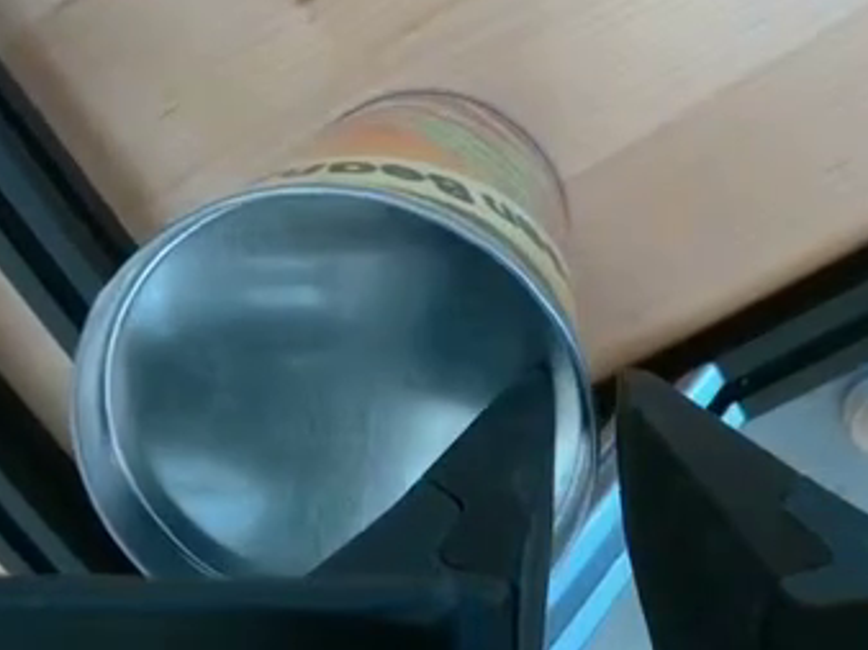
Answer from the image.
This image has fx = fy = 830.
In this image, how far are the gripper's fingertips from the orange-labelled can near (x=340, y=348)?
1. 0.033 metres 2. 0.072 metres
1.
